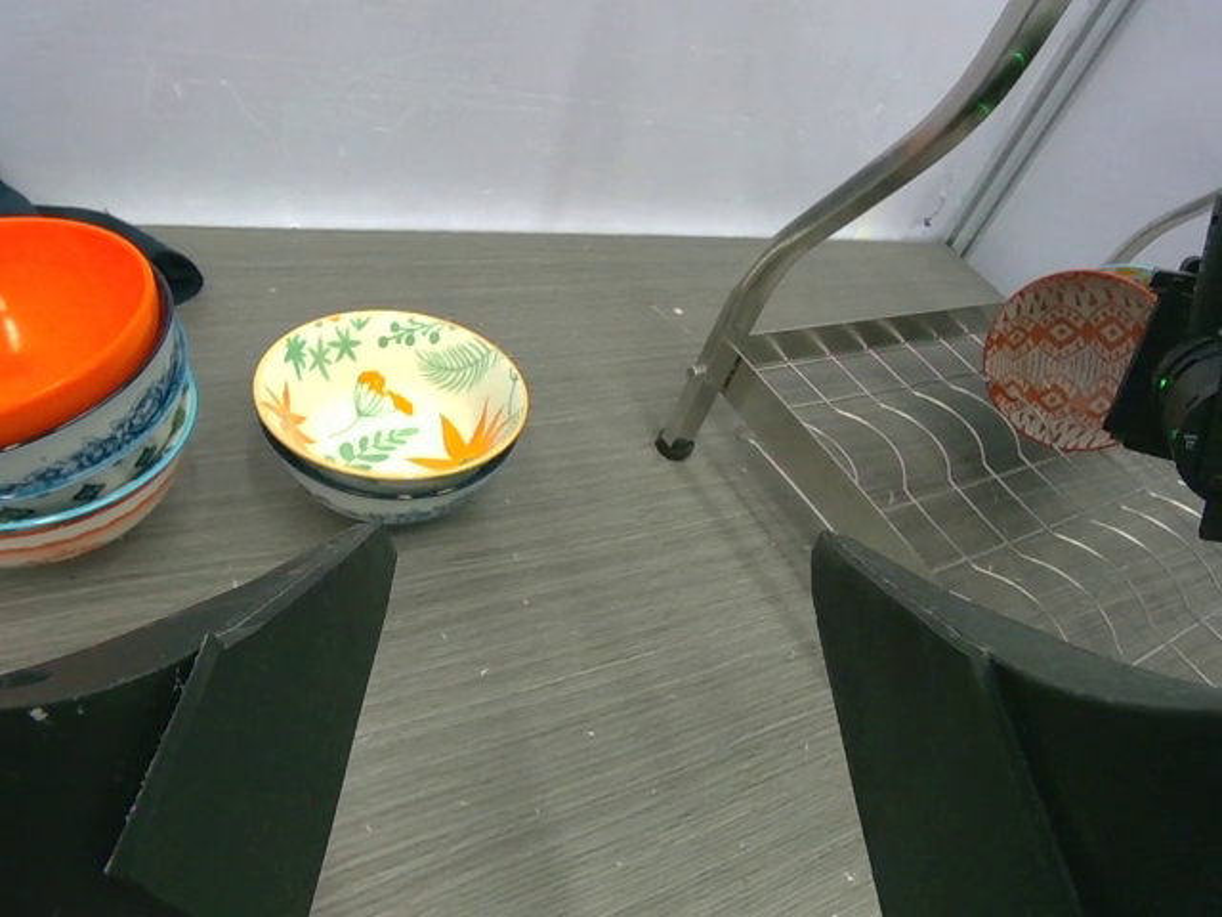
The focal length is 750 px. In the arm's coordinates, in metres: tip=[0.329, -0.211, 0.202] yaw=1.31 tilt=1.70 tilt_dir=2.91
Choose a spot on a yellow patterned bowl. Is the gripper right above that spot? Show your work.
Yellow patterned bowl: at (396, 402)
Where the gripper would land: (469, 868)
Offset right in the picture ≈ -0.072 m
Offset up in the picture ≈ 0.211 m
Picture right, in the arm's axes = (cos(yaw), sin(yaw)) = (cos(1.31), sin(1.31)) = (0.258, 0.966)
Picture up, in the arm's axes = (-sin(yaw), cos(yaw)) = (-0.966, 0.258)
Move = offset right * picture right + offset up * picture up = -0.072 * (0.258, 0.966) + 0.211 * (-0.966, 0.258) = (-0.222, -0.015) m
New position = tip + move = (0.329, -0.211) + (-0.222, -0.015) = (0.107, -0.226) m
Length of the move = sqrt((-0.222)^2 + (-0.015)^2) = 0.223 m
Lined up (within 0.02 m)? 0.223 >= 0.02, so no
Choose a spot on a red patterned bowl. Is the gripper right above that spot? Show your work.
Red patterned bowl: at (1062, 339)
Where the gripper would land: (469, 868)
Offset right in the picture ≈ 0.322 m
Offset up in the picture ≈ 0.303 m
Picture right, in the arm's axes = (cos(yaw), sin(yaw)) = (cos(1.31), sin(1.31)) = (0.258, 0.966)
Picture up, in the arm's axes = (-sin(yaw), cos(yaw)) = (-0.966, 0.258)
Move = offset right * picture right + offset up * picture up = 0.322 * (0.258, 0.966) + 0.303 * (-0.966, 0.258) = (-0.210, 0.389) m
New position = tip + move = (0.329, -0.211) + (-0.210, 0.389) = (0.119, 0.178) m
Length of the move = sqrt((-0.210)^2 + 0.389^2) = 0.442 m
Lined up (within 0.02 m)? 0.442 >= 0.02, so no
